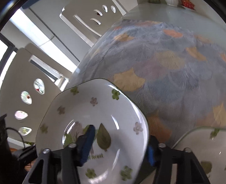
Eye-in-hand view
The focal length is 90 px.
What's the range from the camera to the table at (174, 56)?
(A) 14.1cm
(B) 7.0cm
A

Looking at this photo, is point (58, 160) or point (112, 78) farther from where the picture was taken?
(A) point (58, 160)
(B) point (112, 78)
B

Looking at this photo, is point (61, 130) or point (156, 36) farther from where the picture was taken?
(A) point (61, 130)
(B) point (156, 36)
B

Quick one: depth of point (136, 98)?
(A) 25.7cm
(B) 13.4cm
B

